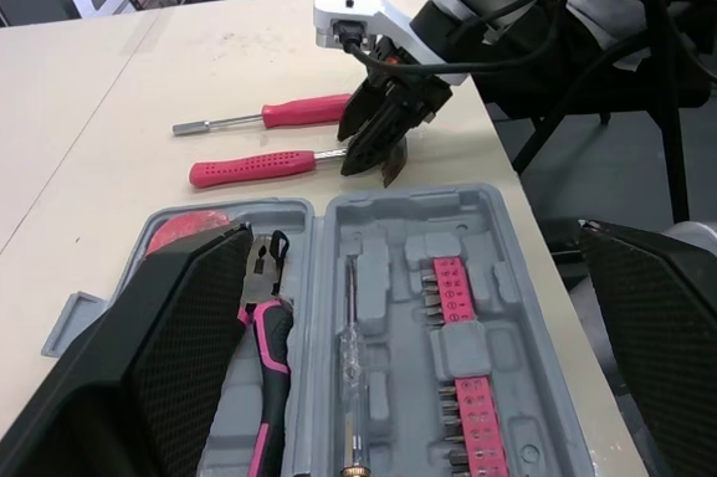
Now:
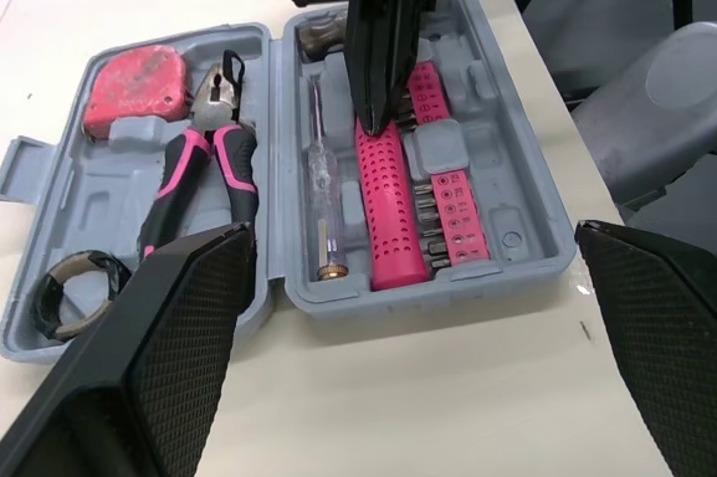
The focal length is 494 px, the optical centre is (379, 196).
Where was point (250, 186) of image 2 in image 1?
[284, 368]
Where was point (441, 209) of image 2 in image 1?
[464, 416]
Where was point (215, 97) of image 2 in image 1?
[258, 269]
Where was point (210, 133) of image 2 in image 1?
[251, 306]
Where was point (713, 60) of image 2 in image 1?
hidden
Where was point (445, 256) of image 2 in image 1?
[466, 469]
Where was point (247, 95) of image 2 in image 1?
[288, 270]
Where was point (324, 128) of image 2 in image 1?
[357, 313]
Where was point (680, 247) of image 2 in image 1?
on the gripper
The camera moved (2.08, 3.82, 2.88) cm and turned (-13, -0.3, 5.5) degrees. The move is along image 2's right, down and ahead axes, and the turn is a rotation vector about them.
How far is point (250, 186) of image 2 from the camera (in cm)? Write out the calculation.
In image 1: (284, 368)
Lens distortion: small
Without the rotation = (284, 368) rotated by (13, 0.3, -5.5) degrees = (302, 257)
Disparity in y = 257 - 186 = 71 px
Pixels from centre = 257 - 196 = 61 px
Depth = (focal length · move down - pixels from centre · move ahead) / disparity = (494 · 3.82 - 61 · 2.88) / 71 = (1887.08 - 175.68) / 71 = 1711.4 / 71 = 24.1 cm
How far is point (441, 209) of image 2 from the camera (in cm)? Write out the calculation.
In image 1: (464, 416)
Lens distortion: small
Without the rotation = (464, 416) rotated by (13, 0.3, -5.5) degrees = (475, 284)
Disparity in y = 284 - 209 = 75 px
Pixels from centre = 284 - 196 = 88 px
Depth = (focal length · move down - pixels from centre · move ahead) / disparity = (494 · 3.82 - 88 · 2.88) / 75 = (1887.08 - 253.44) / 75 = 1633.64 / 75 = 21.8 cm
